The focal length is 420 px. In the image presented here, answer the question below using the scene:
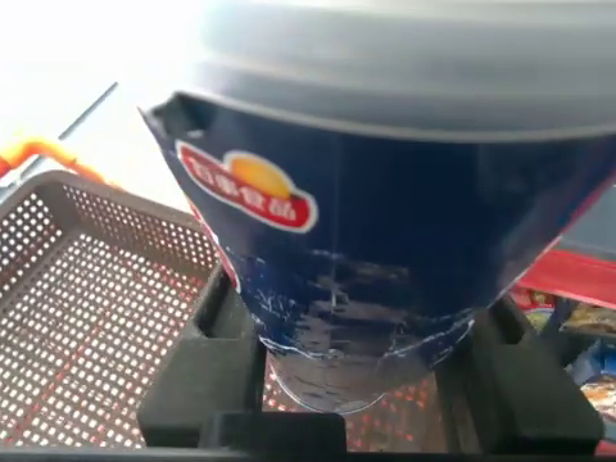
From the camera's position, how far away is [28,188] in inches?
19.29

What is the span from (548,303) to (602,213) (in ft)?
1.147

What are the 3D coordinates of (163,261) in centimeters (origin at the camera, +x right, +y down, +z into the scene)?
(-17.0, 3.6, 49.3)

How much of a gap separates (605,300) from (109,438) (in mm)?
456

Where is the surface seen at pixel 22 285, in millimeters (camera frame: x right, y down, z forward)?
(-330, 63, 481)

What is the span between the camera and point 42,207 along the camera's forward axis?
50.2 centimetres

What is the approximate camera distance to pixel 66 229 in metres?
0.524

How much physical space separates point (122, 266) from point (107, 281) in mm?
24

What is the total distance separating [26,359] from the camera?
1.416 feet

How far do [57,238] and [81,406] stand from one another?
21.7 centimetres

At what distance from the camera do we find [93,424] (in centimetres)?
39.4

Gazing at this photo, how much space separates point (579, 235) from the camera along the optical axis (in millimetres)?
347

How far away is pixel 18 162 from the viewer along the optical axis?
49.9 centimetres

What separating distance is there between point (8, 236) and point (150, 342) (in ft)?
0.681

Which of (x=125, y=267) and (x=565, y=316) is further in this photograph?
(x=565, y=316)

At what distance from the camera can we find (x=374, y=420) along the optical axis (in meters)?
0.384

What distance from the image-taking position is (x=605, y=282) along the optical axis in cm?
33.7

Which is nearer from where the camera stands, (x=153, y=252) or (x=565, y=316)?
(x=153, y=252)

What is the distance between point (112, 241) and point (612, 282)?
0.518 meters

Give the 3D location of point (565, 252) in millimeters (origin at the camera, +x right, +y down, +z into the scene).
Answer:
(210, 17, 338)
